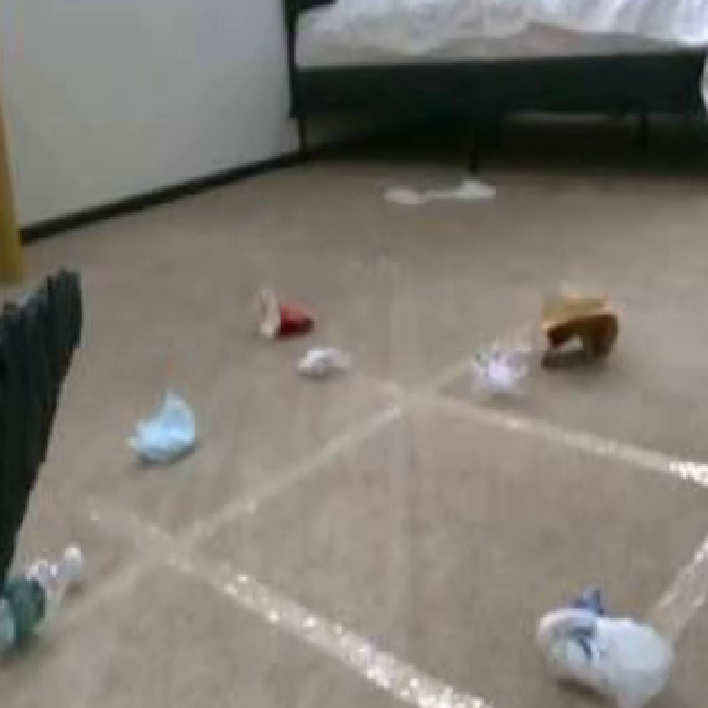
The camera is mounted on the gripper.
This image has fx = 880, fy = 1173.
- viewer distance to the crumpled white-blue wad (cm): 86
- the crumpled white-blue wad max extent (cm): 13
